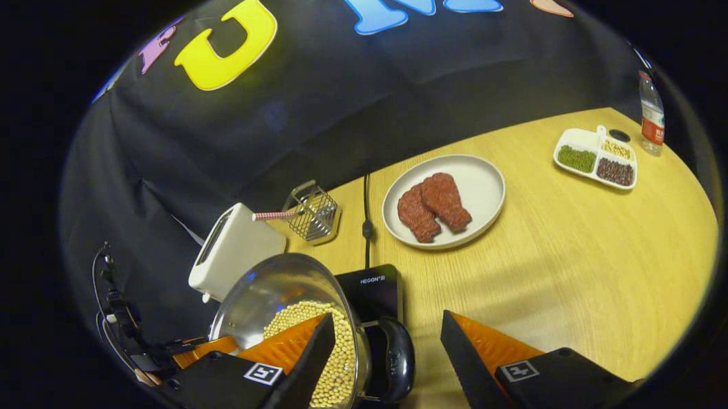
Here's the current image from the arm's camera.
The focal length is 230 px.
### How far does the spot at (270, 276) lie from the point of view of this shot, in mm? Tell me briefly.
The z-distance from the camera to the spot at (270, 276) is 266 millimeters.

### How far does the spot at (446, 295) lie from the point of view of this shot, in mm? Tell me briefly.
The z-distance from the camera to the spot at (446, 295) is 234 millimeters.

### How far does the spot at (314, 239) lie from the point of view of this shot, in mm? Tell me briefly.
The z-distance from the camera to the spot at (314, 239) is 431 millimeters.

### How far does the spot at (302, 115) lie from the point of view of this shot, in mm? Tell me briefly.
The z-distance from the camera to the spot at (302, 115) is 482 millimeters.

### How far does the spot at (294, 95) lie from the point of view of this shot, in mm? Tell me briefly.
The z-distance from the camera to the spot at (294, 95) is 446 millimeters.

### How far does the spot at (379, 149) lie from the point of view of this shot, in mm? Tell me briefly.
The z-distance from the camera to the spot at (379, 149) is 532 millimeters.

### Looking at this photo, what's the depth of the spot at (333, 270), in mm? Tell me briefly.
Measured from the camera, the spot at (333, 270) is 354 millimeters away.

